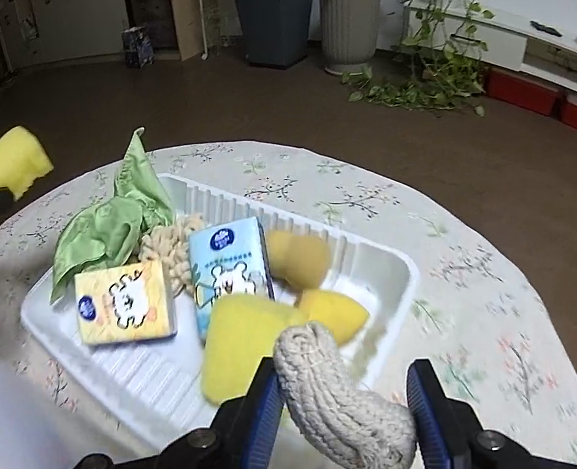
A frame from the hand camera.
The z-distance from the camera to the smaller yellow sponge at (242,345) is 19.6 cm.
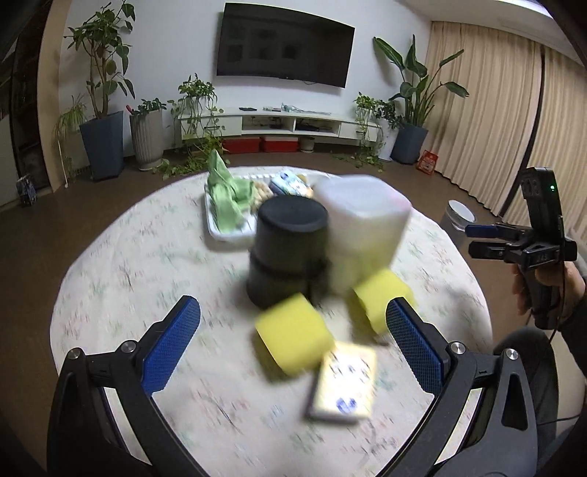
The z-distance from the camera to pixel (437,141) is 239.5 cm.
